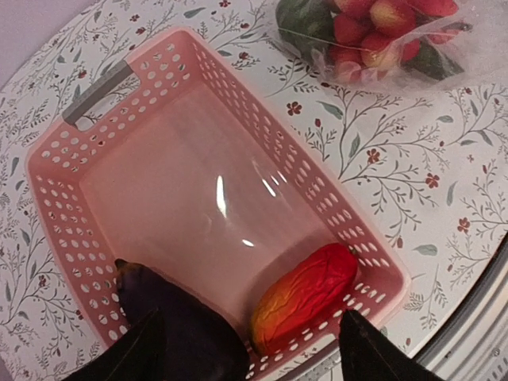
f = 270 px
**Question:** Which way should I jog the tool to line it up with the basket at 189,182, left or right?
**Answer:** left

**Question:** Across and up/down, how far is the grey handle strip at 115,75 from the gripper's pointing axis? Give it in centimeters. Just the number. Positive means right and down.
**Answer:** [-12.3, -8.8]

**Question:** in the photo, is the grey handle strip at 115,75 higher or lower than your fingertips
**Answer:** higher

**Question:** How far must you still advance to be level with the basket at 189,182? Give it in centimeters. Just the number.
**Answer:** 17.7

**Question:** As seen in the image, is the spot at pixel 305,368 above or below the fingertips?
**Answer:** below

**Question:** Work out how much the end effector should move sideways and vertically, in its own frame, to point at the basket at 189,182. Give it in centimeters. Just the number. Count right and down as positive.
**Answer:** [-6.3, 2.2]

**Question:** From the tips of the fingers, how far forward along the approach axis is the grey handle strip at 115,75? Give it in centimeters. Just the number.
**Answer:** 16.8

